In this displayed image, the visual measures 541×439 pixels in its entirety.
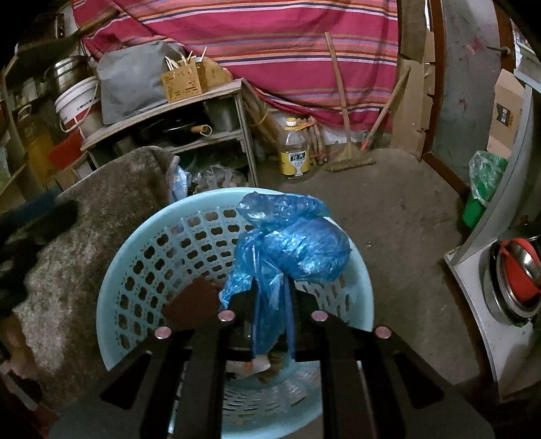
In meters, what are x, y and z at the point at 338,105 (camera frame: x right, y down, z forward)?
(0.402, -0.694, 1.060)

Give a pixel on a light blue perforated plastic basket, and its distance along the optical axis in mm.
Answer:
(162, 247), 234 mm

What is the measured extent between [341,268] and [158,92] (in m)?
0.900

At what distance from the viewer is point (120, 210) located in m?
0.260

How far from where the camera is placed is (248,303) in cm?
8.7

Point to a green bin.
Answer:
(480, 189)

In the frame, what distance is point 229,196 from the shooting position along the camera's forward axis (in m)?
0.237

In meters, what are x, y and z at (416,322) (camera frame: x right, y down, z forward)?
(0.492, 0.343, 0.519)

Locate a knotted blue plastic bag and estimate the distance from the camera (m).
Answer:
[294,243], 0.107 m

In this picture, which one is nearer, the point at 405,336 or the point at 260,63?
the point at 405,336

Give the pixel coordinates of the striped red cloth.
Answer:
(271, 51)

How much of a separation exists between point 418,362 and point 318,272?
6.7 centimetres

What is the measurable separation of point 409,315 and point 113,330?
2.553 feet

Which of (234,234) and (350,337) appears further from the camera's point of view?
(234,234)

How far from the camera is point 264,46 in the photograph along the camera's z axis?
778 mm

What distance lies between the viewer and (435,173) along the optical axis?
3.422 feet

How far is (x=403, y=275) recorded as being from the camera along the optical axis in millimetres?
655

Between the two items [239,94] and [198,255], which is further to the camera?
[239,94]

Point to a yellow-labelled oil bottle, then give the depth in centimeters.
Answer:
[295,152], 97.8 centimeters

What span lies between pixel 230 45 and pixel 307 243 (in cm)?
112.5

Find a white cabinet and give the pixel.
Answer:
(473, 270)

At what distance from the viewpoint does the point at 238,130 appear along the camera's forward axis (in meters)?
0.778

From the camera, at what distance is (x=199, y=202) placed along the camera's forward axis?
236mm
